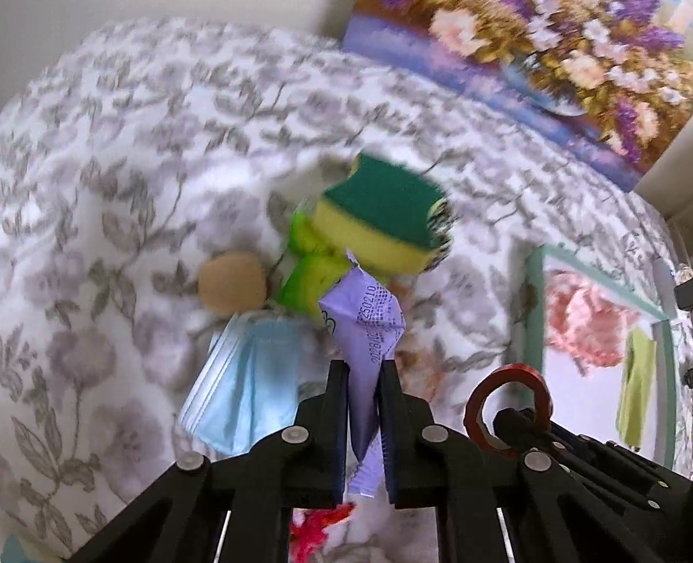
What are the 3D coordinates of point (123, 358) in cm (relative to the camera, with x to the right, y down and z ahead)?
(-16.1, 5.5, 19.9)

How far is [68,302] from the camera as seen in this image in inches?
7.92

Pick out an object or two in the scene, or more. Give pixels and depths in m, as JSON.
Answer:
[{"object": "purple packet", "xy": [368, 330], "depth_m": 0.118}]

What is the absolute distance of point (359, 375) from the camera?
110 mm

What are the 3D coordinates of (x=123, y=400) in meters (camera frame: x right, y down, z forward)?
(-0.157, 0.082, 0.187)

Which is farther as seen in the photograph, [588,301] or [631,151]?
[631,151]

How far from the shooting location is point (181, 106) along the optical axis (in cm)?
30.8

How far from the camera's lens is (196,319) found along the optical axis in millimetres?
224

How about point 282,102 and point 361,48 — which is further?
point 361,48

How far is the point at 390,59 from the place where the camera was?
41.6 centimetres

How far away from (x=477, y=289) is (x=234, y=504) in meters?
0.277

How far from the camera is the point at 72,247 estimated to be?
0.218m

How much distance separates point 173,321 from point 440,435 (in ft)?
0.680

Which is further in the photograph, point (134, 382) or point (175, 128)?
point (175, 128)

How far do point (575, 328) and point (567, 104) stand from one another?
1.223ft

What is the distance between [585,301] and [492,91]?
0.344m

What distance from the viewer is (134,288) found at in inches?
8.71

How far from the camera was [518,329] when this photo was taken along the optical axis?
0.281 m
